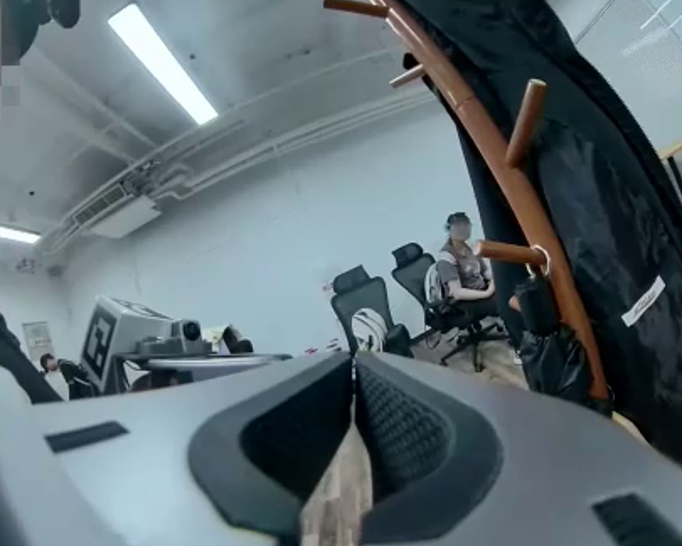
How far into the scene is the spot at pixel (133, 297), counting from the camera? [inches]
The spot at pixel (133, 297) sits about 122.4 in away.
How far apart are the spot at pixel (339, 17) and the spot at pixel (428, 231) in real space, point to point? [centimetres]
My estimate is 284.9 cm.
